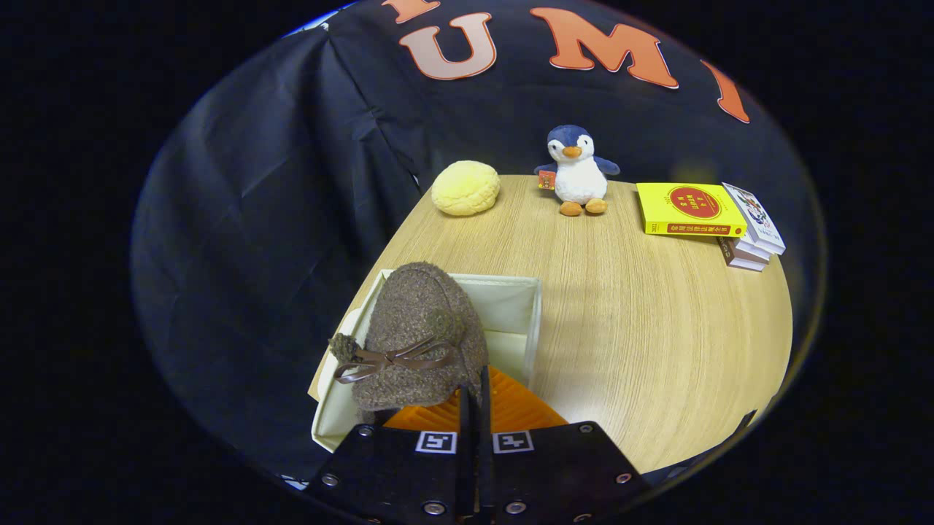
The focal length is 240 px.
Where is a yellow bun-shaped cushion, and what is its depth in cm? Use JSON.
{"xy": [465, 187], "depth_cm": 50.4}
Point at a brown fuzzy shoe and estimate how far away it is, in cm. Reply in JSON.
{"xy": [419, 339], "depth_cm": 13.3}
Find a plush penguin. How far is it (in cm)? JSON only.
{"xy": [579, 171], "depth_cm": 43.9}
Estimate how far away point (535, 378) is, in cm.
30.6
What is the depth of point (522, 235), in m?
0.494
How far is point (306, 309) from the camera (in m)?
0.684
